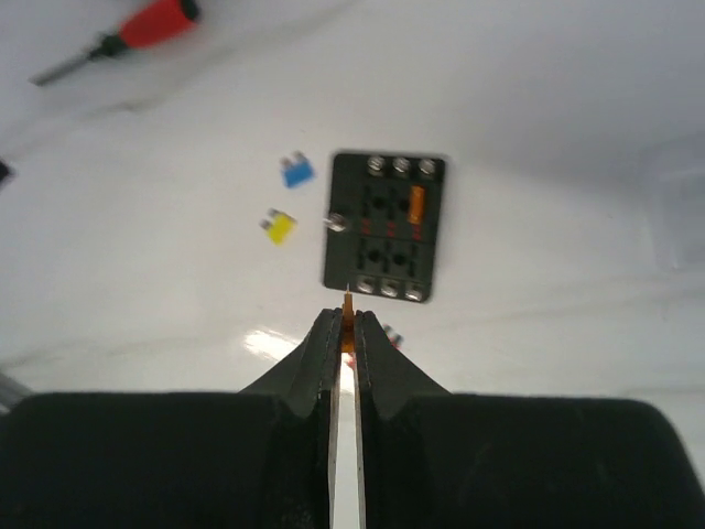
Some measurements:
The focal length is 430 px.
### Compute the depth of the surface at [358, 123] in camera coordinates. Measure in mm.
Roughly 262mm.

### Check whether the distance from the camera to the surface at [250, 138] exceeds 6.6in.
yes

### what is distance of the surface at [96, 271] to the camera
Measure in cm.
Looks like 35.1cm.

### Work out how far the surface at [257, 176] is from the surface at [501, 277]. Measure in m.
I'd say 0.169m.

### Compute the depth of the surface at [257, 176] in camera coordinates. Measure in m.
Around 0.290m.

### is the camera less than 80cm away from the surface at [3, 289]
yes

